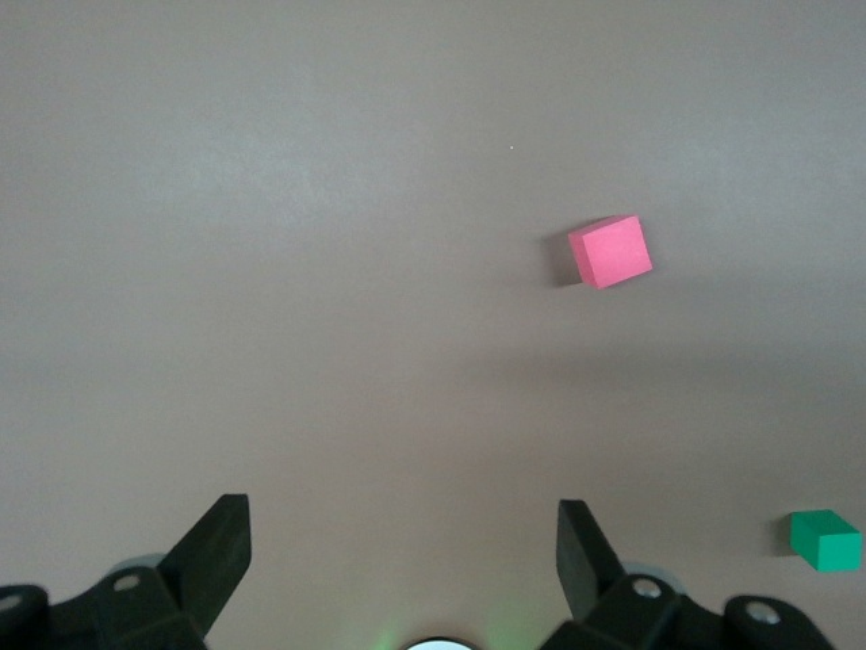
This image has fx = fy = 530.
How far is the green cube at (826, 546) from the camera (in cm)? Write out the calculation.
Real size ≈ 7.1 cm
Edge pixels: (826, 511), (826, 570)
Size in the image = 570 − 511 = 59 px
Distance from the camera = focal length × real size / size in the image = 530 × 7.1 / 59 = 63.8 cm
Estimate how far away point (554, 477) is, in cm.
65.6
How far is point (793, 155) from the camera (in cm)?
57.3
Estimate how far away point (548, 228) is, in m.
0.593
